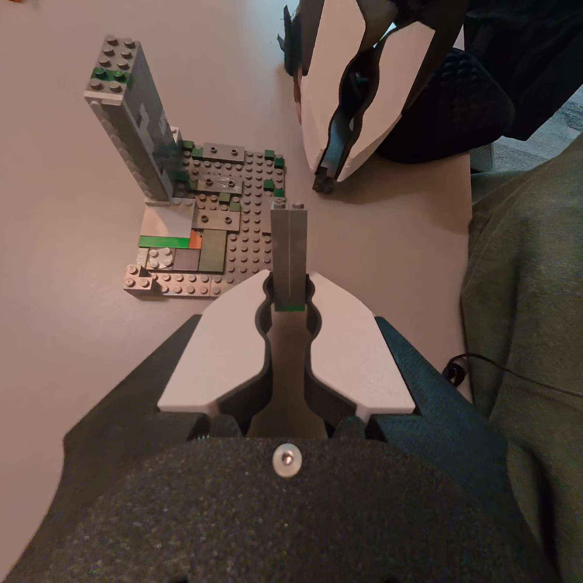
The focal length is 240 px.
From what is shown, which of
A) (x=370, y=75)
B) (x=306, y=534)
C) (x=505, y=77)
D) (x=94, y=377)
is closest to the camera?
(x=306, y=534)

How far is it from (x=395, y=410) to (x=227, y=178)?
19.0cm

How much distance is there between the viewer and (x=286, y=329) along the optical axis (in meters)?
0.164

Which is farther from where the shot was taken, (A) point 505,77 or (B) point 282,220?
(A) point 505,77

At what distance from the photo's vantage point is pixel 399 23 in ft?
0.497

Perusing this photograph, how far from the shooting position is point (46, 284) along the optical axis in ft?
0.496

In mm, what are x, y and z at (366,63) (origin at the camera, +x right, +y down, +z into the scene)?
(58, -177, 190)

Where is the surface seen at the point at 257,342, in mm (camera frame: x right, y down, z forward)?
(-11, 17, 81)

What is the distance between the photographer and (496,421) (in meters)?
0.138

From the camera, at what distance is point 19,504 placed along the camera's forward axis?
0.117m

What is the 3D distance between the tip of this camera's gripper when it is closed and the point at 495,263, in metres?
0.142

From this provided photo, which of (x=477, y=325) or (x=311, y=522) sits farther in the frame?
(x=477, y=325)

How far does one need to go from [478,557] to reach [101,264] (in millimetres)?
205

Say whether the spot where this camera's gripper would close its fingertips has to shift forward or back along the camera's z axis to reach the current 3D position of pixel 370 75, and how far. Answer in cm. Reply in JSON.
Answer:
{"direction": "forward", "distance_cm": 1.8}

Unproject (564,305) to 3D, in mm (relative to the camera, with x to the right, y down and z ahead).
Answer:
(139, 7, 125)

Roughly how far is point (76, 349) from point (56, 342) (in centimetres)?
1.2

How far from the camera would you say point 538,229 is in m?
0.149

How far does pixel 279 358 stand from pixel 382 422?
102mm

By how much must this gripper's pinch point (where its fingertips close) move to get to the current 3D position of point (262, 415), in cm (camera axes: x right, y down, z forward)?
(-1.6, 8.2, 0.1)

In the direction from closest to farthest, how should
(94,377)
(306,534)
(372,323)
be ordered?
(306,534), (372,323), (94,377)

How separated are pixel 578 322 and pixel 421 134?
18.4 cm

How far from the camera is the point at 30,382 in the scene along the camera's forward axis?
133mm

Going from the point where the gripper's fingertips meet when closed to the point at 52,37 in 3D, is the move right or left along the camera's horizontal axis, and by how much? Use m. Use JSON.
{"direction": "left", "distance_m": 0.212}

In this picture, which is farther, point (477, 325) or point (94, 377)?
point (477, 325)

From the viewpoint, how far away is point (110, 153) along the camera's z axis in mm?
188

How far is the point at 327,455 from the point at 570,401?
14.1 centimetres

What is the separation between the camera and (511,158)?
1.360 metres
